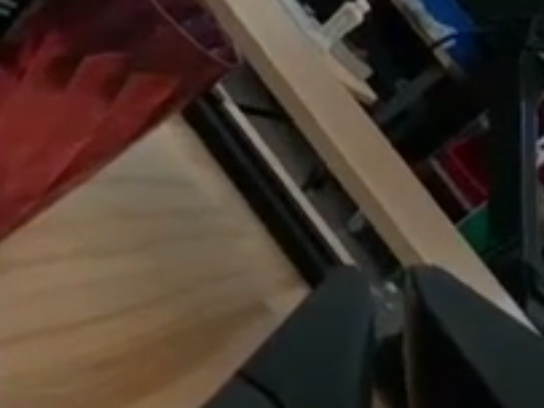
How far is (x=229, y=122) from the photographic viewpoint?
893 millimetres

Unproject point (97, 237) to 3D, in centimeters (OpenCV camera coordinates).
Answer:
(-10.8, 2.0, 54.8)

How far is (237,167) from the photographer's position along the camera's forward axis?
84.9 centimetres

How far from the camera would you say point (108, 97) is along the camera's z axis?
388 millimetres

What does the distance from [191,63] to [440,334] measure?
31.0 cm

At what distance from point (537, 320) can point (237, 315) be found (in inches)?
10.44

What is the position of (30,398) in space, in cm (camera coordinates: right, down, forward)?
(-10.8, 8.7, 40.1)

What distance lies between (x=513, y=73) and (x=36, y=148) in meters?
0.56

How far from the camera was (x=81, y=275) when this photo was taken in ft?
1.65

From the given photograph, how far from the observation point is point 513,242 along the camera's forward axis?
0.77m

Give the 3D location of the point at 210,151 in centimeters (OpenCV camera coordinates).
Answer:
(-5.9, -5.1, 84.2)

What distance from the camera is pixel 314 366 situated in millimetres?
77

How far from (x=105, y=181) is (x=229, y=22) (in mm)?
146

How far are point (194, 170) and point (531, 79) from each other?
0.34 metres

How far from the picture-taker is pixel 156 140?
0.75 meters

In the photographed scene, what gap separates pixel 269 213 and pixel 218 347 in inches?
10.67

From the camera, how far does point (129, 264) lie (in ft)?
1.82

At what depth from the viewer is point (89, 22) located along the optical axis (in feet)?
1.22
